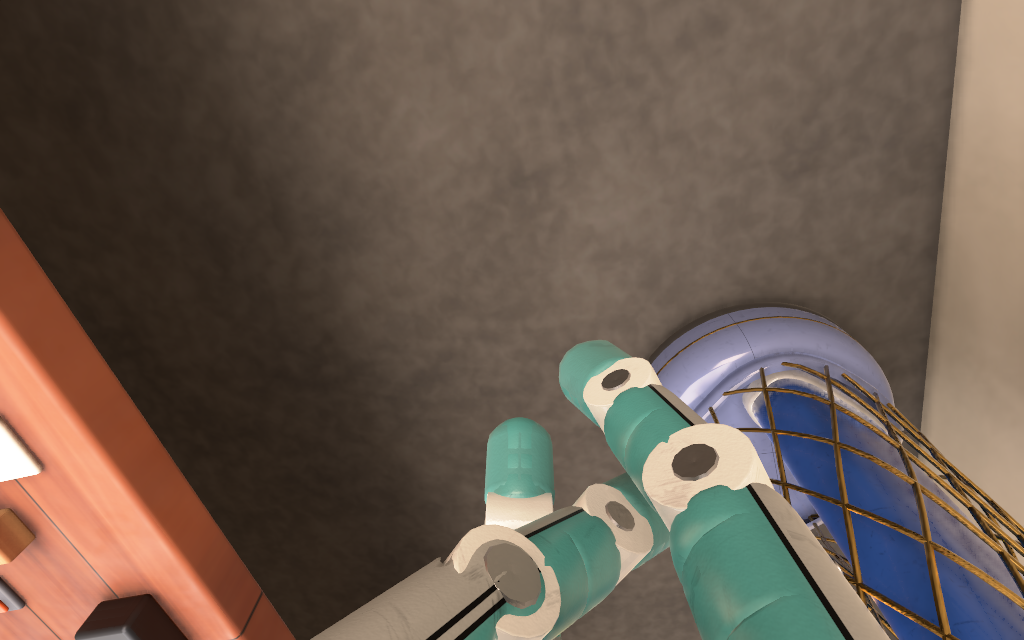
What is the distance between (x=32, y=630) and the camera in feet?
1.822

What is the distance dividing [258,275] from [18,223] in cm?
53.6

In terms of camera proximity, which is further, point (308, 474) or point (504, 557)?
point (308, 474)

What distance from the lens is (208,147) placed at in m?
1.112

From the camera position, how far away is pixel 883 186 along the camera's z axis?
3.666 ft

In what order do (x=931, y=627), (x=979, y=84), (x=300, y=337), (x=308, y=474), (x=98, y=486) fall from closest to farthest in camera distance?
(x=98, y=486)
(x=931, y=627)
(x=979, y=84)
(x=300, y=337)
(x=308, y=474)

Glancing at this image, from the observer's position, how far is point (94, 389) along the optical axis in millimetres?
455

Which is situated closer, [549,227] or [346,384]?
[549,227]

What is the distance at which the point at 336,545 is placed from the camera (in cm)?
162.7

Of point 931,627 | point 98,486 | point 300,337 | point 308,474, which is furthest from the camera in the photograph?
point 308,474

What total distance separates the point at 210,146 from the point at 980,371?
1703 millimetres

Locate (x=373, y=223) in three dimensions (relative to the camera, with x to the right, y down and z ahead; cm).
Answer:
(-30.9, -21.5, 117.6)

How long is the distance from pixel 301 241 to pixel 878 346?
4.571 feet

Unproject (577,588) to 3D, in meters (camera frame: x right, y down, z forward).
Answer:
(0.010, 0.043, 0.085)

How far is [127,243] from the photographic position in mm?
1210

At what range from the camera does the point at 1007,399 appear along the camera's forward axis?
1.071 meters

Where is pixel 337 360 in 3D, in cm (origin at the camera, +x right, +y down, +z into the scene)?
(-44.1, 10.2, 133.5)

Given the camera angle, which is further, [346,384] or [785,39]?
[346,384]

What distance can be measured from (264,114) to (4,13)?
49.8 cm

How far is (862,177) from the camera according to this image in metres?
1.110

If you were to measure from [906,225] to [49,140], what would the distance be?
6.050 ft

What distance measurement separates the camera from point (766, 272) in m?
1.207

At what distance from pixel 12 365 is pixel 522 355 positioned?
0.998 m
